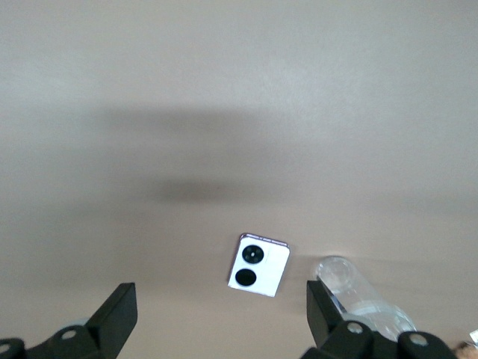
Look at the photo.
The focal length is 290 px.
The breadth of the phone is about 7cm.
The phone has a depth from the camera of 43cm.
